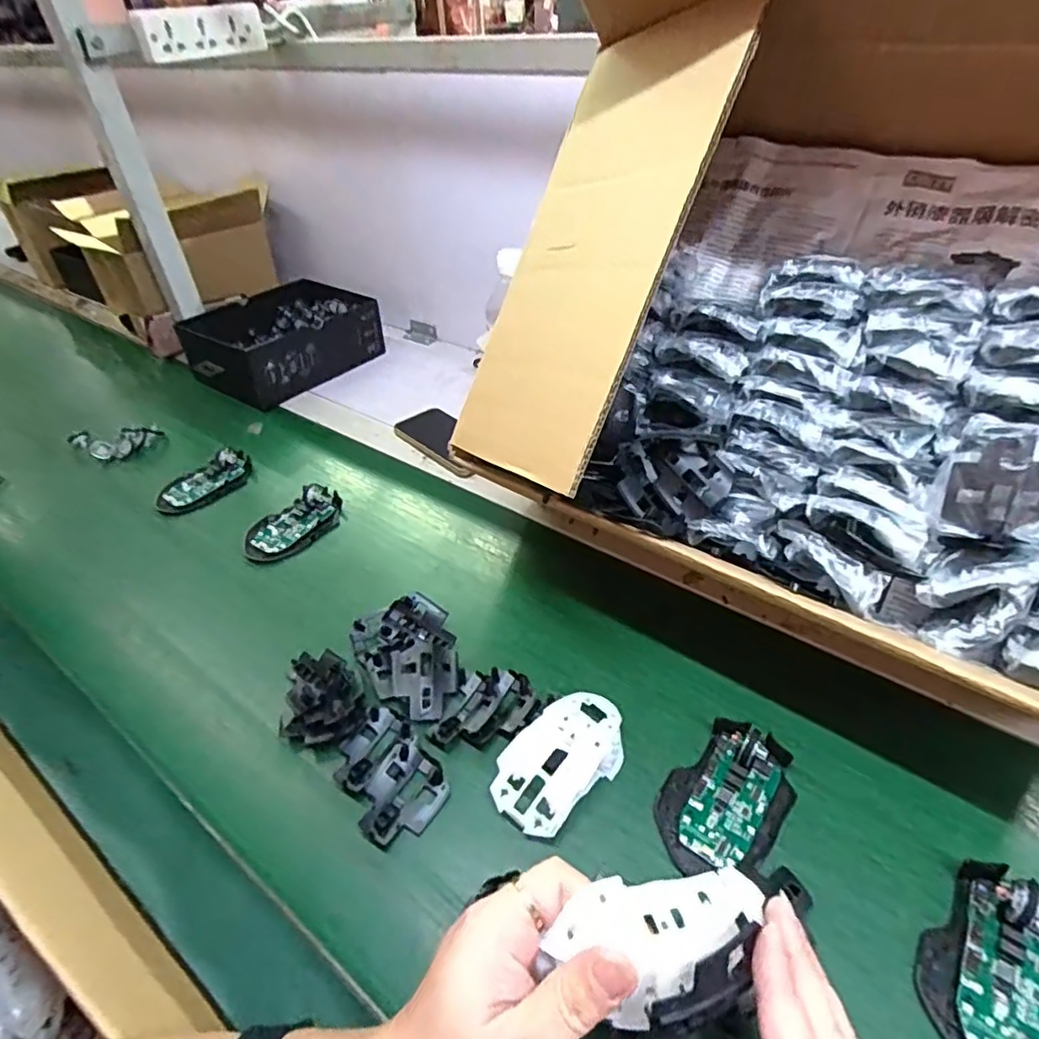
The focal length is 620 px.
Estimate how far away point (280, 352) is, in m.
0.92
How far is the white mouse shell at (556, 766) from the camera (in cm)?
44.9
